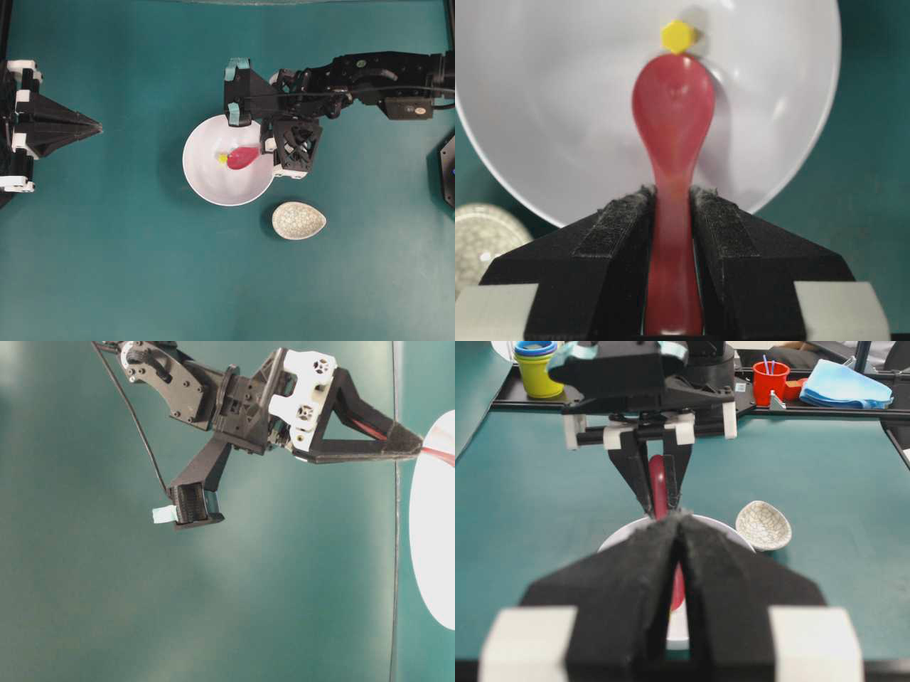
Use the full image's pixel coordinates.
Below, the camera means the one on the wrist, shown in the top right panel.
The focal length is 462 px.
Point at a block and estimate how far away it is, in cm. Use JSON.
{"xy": [677, 36], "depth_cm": 21.7}
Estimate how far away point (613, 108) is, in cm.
23.8
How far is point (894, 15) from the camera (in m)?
0.23
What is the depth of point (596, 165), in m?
0.23
